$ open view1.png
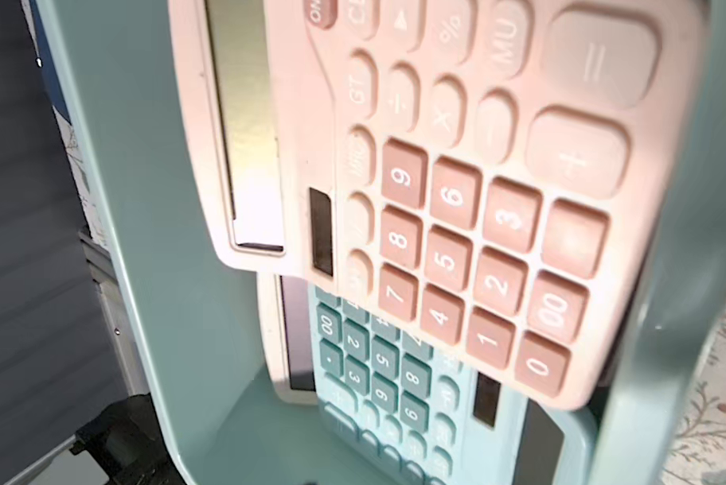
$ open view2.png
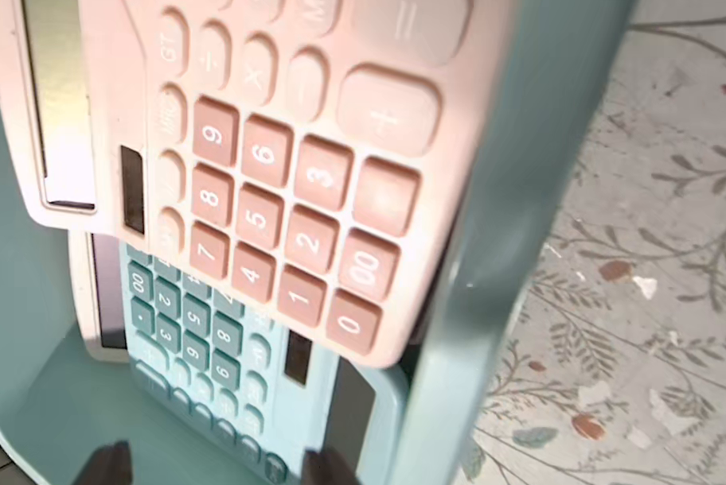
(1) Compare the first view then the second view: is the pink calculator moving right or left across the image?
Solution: left
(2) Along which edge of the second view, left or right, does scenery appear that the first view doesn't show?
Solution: right
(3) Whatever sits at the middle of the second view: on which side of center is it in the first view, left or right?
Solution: right
